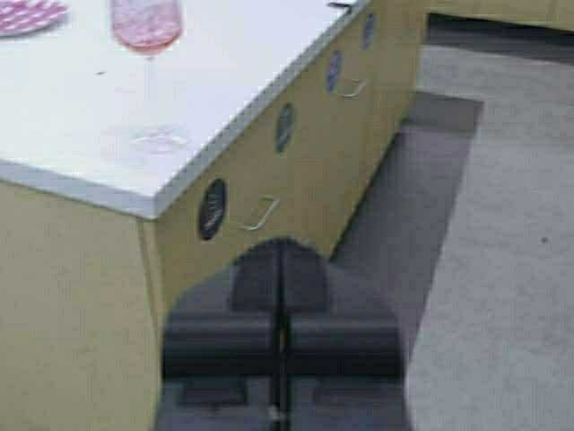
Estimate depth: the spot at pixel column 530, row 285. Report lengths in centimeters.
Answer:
Somewhere near 177.1cm.
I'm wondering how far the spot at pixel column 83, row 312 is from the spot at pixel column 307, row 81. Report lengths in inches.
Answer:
They're about 23.5in apart.
